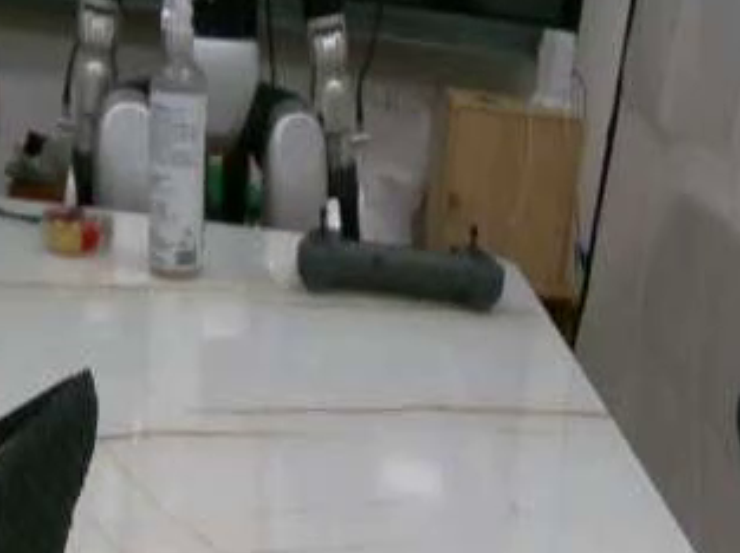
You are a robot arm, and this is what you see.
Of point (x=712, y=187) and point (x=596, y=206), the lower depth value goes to point (x=712, y=187).
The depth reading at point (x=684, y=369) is one hundred sixty-eight centimetres.
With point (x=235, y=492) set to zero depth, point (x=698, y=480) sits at one hundred eleven centimetres.
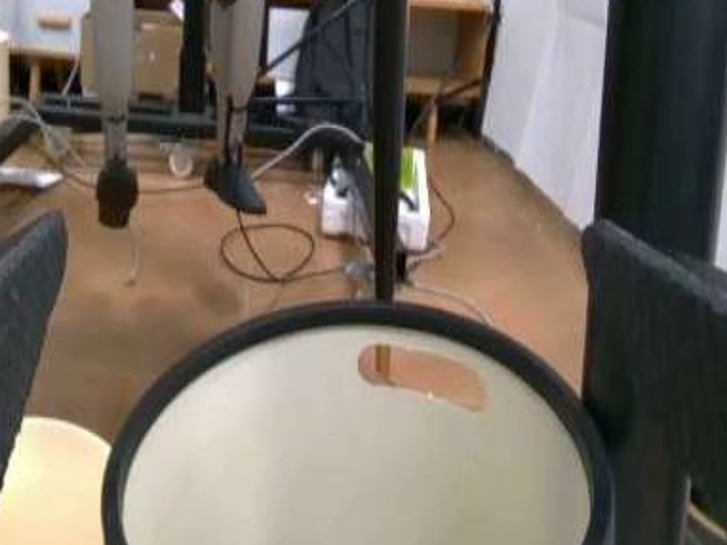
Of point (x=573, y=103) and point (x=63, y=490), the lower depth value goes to point (x=63, y=490).
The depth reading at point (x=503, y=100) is two hundred nineteen centimetres.
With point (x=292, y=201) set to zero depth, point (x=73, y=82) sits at thirty-four centimetres.
